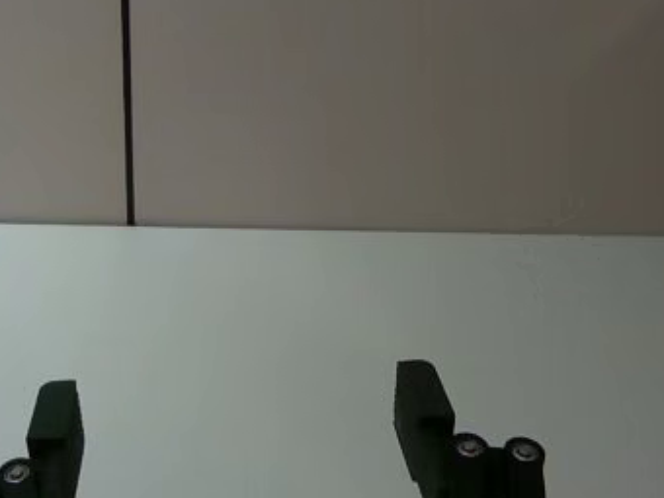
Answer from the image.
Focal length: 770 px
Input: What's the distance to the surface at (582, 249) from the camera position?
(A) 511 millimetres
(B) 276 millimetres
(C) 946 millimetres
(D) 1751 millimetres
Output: (A)
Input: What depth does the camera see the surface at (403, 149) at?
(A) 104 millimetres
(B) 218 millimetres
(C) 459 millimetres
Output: (C)
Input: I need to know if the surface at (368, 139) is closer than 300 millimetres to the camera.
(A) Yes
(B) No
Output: (B)
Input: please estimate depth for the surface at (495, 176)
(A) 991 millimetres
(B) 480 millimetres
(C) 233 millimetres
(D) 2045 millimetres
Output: (B)
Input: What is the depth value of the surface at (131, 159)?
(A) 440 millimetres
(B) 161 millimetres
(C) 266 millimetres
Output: (A)
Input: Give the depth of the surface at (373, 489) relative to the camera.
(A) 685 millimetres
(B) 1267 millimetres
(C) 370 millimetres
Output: (C)
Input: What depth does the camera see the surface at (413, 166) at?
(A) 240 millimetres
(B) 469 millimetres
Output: (B)
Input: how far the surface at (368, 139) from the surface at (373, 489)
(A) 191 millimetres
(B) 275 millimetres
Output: (A)
